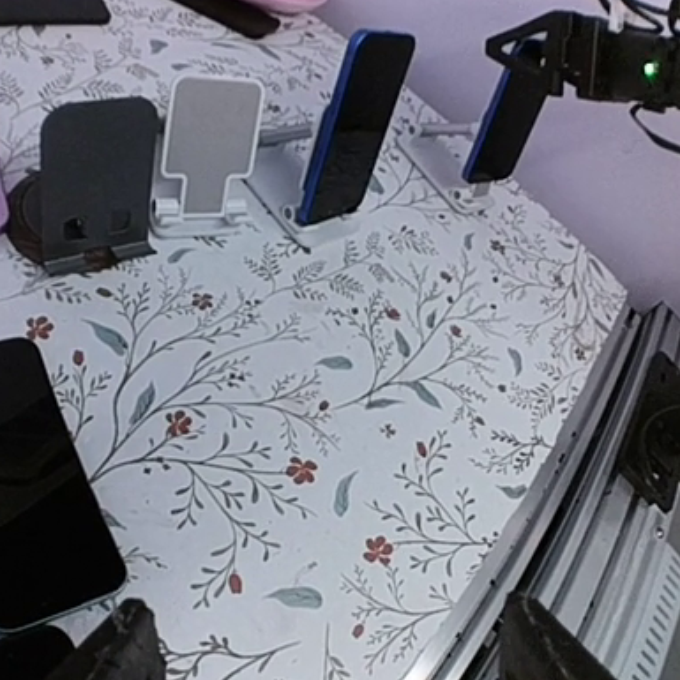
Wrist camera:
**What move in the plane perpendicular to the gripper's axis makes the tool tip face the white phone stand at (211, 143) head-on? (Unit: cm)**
7.6 centimeters to the left, then 3.3 centimeters up

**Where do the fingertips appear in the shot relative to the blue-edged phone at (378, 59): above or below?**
below

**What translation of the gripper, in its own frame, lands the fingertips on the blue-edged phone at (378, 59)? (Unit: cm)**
3.2 centimeters to the right, then 8.7 centimeters up, then 34.4 centimeters forward

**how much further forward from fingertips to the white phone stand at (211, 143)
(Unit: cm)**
32.0 centimeters

